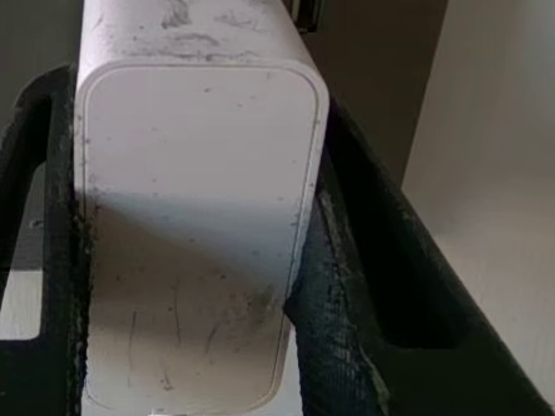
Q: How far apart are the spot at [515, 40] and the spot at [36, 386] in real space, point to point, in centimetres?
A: 13.2 centimetres
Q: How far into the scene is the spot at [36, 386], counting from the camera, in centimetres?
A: 7.4 centimetres
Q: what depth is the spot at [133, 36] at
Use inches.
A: 3.8 inches
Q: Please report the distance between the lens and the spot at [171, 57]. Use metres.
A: 0.094 metres
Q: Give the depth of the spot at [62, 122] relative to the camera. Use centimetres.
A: 11.1 centimetres
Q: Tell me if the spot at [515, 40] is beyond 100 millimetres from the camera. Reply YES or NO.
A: YES
